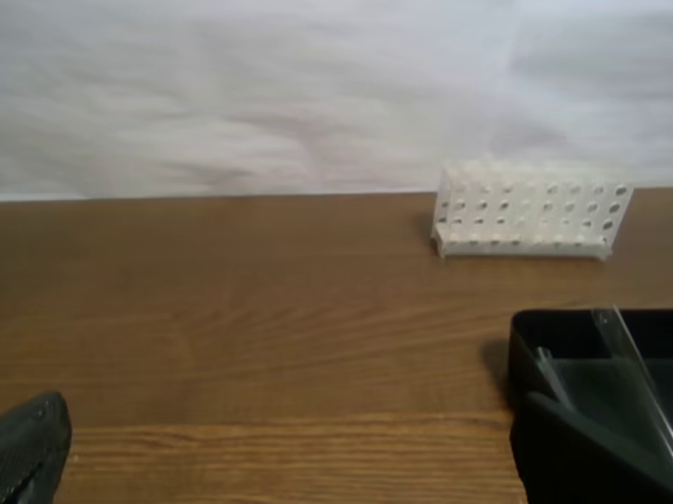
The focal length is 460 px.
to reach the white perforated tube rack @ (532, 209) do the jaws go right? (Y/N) Y
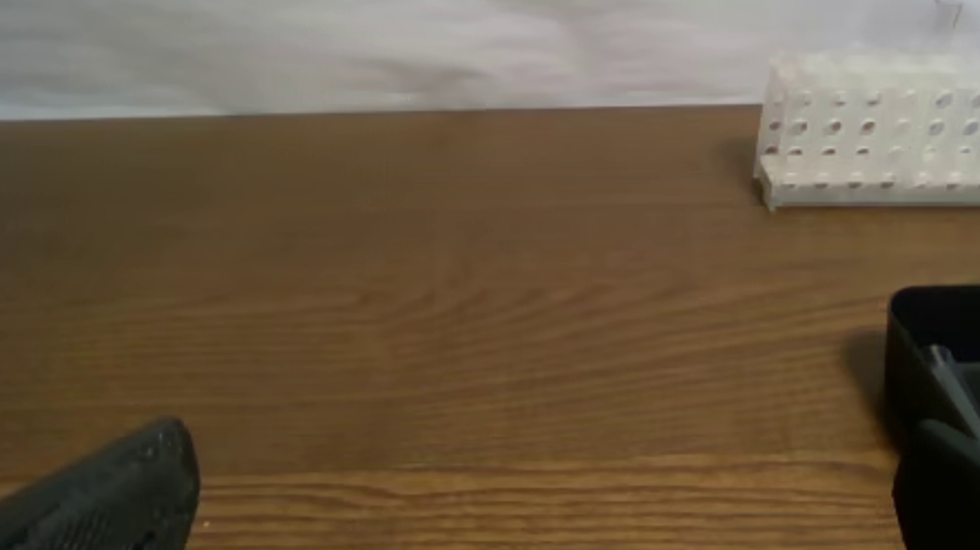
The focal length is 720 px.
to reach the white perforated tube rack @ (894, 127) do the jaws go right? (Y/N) Y
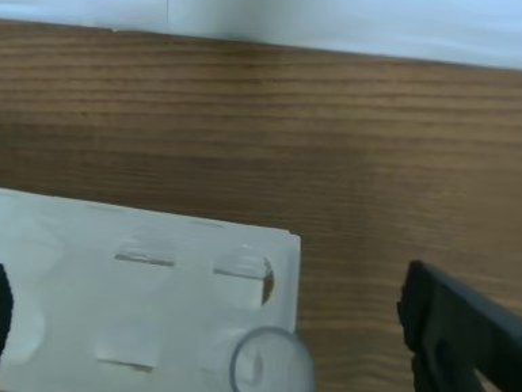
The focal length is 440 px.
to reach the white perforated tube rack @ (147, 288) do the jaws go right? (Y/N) N
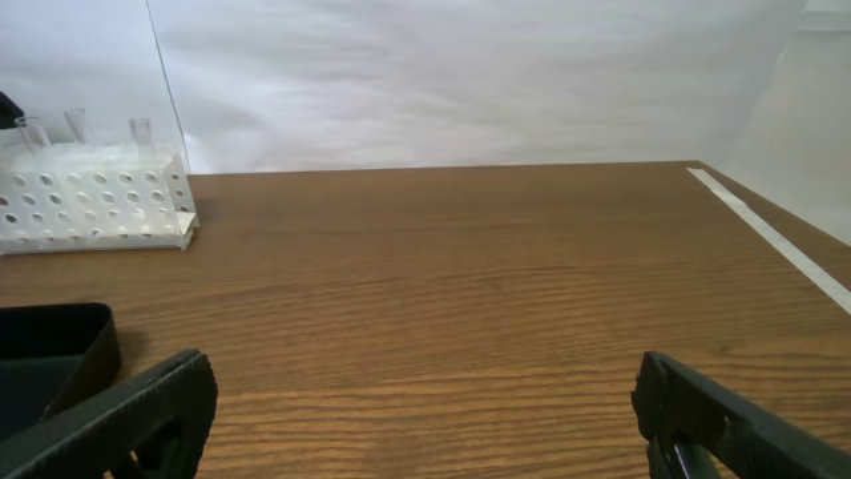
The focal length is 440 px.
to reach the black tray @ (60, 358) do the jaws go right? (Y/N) N
